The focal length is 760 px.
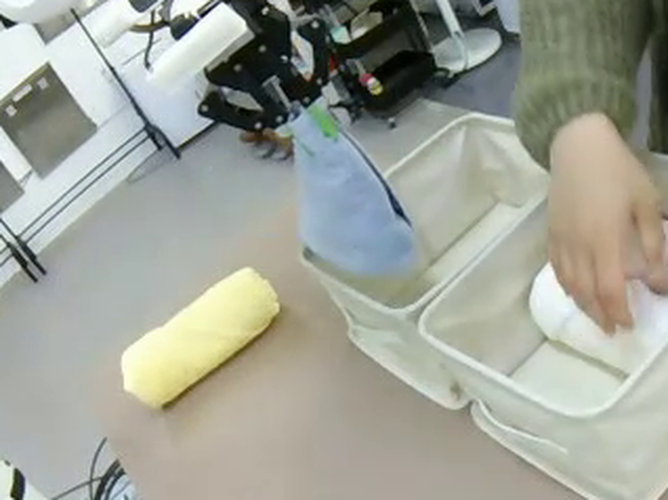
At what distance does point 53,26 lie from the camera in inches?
163.37

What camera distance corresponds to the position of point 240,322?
97.6 centimetres

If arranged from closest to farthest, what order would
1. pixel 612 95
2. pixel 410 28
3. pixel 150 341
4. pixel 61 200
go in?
1. pixel 612 95
2. pixel 150 341
3. pixel 410 28
4. pixel 61 200

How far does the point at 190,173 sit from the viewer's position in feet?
13.504

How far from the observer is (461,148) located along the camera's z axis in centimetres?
91.0

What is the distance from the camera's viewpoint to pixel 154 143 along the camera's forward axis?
15.087 feet

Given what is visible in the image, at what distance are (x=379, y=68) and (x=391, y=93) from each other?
0.783 ft

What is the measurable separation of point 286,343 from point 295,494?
0.242 meters

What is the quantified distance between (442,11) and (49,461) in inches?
103.74

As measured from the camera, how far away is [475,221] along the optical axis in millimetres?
949

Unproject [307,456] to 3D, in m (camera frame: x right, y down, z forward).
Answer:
(-0.031, 0.221, 0.799)

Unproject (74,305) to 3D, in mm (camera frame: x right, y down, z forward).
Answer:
(-1278, 243, 3599)

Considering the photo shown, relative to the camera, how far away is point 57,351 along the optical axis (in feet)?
10.978

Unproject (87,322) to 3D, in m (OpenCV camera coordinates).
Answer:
(-1.149, 0.308, 3.405)

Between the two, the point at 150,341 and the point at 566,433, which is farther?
the point at 150,341

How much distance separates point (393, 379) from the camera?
0.823 meters

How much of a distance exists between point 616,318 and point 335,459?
35.3 cm

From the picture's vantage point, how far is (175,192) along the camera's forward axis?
402.1cm

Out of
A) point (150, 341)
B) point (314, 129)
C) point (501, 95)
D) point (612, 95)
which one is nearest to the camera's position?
point (612, 95)

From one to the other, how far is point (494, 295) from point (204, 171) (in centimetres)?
348.8

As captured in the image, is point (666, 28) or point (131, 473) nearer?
point (666, 28)

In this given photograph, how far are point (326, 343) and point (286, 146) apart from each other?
2918mm

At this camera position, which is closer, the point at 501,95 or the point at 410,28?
the point at 501,95
